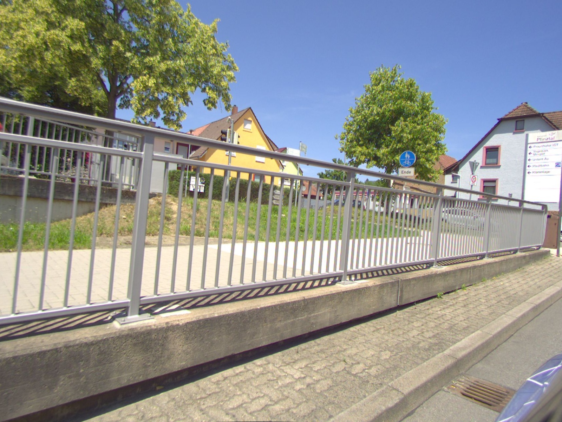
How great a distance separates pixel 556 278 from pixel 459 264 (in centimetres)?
276

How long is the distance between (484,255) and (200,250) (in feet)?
19.0

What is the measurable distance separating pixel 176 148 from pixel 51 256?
30679mm

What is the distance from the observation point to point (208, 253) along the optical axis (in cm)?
568

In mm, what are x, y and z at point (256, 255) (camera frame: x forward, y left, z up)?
(5895, 417, -715)

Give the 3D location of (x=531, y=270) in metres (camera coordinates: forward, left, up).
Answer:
(8.19, -5.57, -1.27)

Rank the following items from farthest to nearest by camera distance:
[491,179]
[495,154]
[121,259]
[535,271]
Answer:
1. [495,154]
2. [491,179]
3. [535,271]
4. [121,259]

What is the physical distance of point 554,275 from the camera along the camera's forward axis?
7714mm

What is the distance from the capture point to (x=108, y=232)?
22.1ft

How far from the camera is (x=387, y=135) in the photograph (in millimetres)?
18305

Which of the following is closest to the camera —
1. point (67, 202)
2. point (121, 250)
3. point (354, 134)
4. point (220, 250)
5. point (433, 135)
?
point (121, 250)

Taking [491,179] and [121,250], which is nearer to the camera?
[121,250]

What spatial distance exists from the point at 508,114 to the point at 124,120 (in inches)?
1418

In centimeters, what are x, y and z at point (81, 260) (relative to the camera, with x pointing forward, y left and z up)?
(447, 265, -63)

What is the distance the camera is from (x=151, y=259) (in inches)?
194

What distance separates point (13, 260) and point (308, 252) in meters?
4.49

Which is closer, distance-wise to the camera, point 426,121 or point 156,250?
point 156,250

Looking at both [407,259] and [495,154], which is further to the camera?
[495,154]

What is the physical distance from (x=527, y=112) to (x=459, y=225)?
3048 centimetres

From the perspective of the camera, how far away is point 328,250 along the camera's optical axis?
275 inches

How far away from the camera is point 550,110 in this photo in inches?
1294

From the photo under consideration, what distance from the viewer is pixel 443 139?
17538mm

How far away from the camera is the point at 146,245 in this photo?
242 inches
